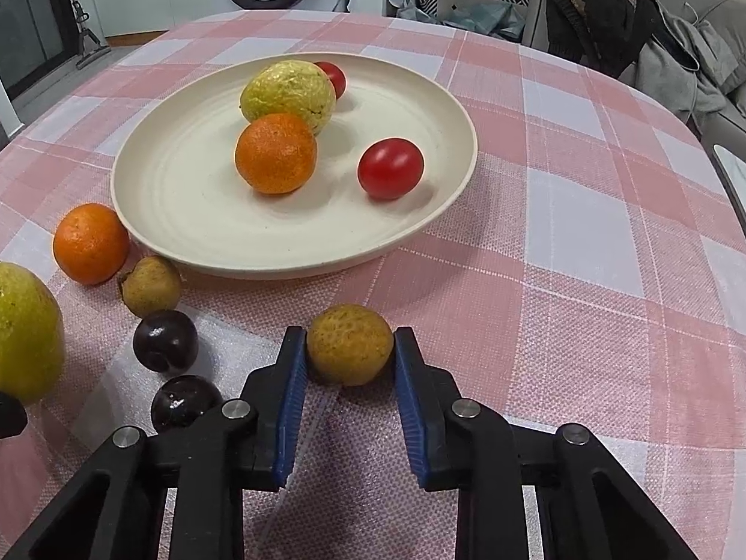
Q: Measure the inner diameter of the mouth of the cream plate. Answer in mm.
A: 188
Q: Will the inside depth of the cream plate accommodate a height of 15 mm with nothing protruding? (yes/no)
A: yes
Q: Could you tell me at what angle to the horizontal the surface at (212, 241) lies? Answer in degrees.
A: 8
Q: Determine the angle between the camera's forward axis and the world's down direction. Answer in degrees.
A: 34
